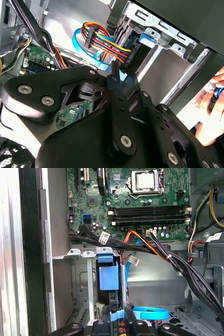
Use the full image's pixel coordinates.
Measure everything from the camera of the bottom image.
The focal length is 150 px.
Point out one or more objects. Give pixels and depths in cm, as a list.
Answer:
- blue-framed disk [109,279]: 16.5 cm

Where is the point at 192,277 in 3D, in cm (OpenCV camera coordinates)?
(11.6, 3.7, 21.4)

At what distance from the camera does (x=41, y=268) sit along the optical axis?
0.484 feet

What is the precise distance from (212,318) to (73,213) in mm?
313

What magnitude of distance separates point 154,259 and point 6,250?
0.326 metres

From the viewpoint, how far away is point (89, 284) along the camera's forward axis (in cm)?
16.8

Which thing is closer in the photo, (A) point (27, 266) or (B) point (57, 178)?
(A) point (27, 266)

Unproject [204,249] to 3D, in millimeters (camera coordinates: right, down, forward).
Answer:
(150, -4, 242)

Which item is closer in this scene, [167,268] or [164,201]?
[164,201]

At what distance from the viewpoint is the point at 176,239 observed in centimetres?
30.9

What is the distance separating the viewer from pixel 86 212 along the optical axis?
301 mm

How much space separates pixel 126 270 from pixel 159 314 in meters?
0.114

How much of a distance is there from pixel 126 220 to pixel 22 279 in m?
0.260

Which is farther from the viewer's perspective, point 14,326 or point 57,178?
point 14,326

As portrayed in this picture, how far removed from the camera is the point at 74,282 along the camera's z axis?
317 millimetres

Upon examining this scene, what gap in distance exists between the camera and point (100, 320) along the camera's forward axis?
116mm

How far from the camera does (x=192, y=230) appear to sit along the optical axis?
299mm

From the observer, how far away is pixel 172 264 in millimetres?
245
